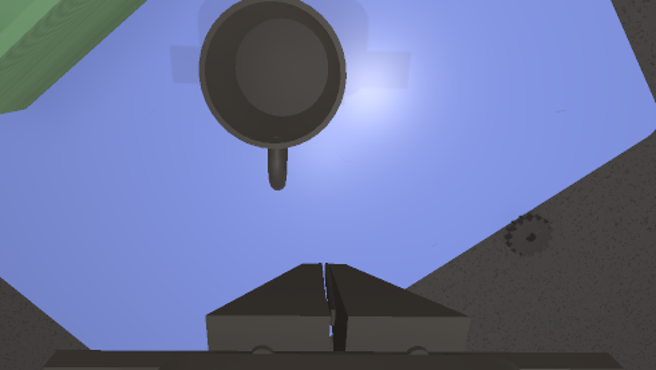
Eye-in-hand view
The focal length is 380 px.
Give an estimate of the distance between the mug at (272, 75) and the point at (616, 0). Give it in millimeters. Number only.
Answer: 249
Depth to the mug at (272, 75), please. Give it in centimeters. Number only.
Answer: 27.9
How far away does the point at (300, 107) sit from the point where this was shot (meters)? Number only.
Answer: 0.288
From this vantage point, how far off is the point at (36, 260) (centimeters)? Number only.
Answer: 31.7
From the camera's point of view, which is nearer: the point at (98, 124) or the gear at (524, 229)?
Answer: point at (98, 124)
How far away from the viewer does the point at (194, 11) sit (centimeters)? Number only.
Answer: 26.5
